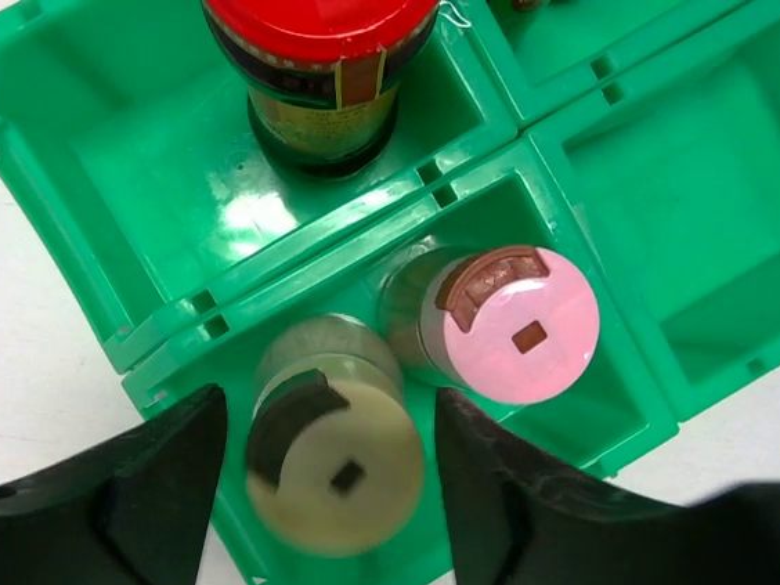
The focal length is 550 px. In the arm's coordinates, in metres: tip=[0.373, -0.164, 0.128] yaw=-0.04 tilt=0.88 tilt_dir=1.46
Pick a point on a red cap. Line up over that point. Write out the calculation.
Red cap: at (310, 31)
Where the gripper would land: (327, 397)
Offset right in the image ≈ -0.007 m
Offset up in the image ≈ 0.088 m
Image right, in the arm's axes = (cos(yaw), sin(yaw)) = (cos(-0.04), sin(-0.04)) = (0.999, -0.040)
Image up, in the arm's axes = (-sin(yaw), cos(yaw)) = (0.040, 0.999)
Move = offset right × image right + offset up × image up = -0.007 × (0.999, -0.040) + 0.088 × (0.040, 0.999) = (-0.003, 0.088) m
Goal = tip + move = (0.373, -0.164) + (-0.003, 0.088) = (0.370, -0.076) m
Length of the move = √((-0.003)² + 0.088²) = 0.088 m
Lined up before the move (within 0.02 m)? 0.088 ≥ 0.02, so no
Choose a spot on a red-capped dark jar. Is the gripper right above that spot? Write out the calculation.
Red-capped dark jar: at (322, 62)
Where the gripper would land: (327, 397)
Offset right in the image ≈ -0.003 m
Offset up in the image ≈ 0.082 m
Image right, in the arm's axes = (cos(yaw), sin(yaw)) = (cos(-0.04), sin(-0.04)) = (0.999, -0.040)
Image up, in the arm's axes = (-sin(yaw), cos(yaw)) = (0.040, 0.999)
Move = offset right × image right + offset up × image up = -0.003 × (0.999, -0.040) + 0.082 × (0.040, 0.999) = (0.000, 0.082) m
Goal = tip + move = (0.373, -0.164) + (0.000, 0.082) = (0.373, -0.082) m
Length of the move = √(0.000² + 0.082²) = 0.082 m
Lined up (within 0.02 m)? 0.082 ≥ 0.02, so no
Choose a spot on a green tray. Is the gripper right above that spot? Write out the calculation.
Green tray: at (672, 162)
Where the gripper would land: (327, 397)
Offset right in the image ≈ 0.175 m
Offset up in the image ≈ 0.104 m
Image right, in the arm's axes = (cos(yaw), sin(yaw)) = (cos(-0.04), sin(-0.04)) = (0.999, -0.040)
Image up, in the arm's axes = (-sin(yaw), cos(yaw)) = (0.040, 0.999)
Move = offset right × image right + offset up × image up = 0.175 × (0.999, -0.040) + 0.104 × (0.040, 0.999) = (0.179, 0.097) m
Goal = tip + move = (0.373, -0.164) + (0.179, 0.097) = (0.552, -0.067) m
Length of the move = √(0.179² + 0.097²) = 0.204 m
Lined up (within 0.02 m)? 0.204 ≥ 0.02, so no
